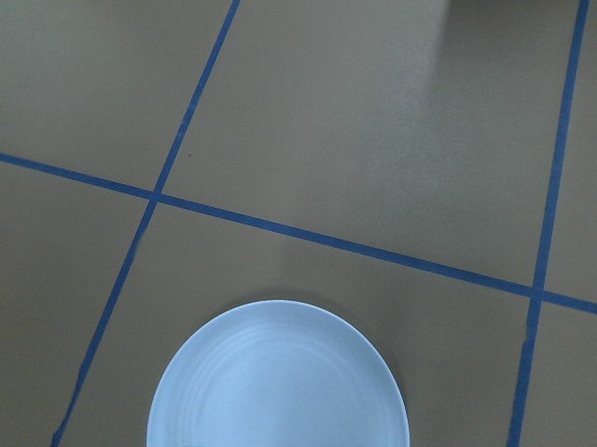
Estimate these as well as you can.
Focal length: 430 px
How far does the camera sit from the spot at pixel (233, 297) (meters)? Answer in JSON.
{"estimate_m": 0.440}
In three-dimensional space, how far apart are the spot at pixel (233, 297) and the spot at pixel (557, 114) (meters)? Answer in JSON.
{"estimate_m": 0.389}
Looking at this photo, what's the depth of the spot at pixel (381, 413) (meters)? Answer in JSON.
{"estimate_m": 0.382}
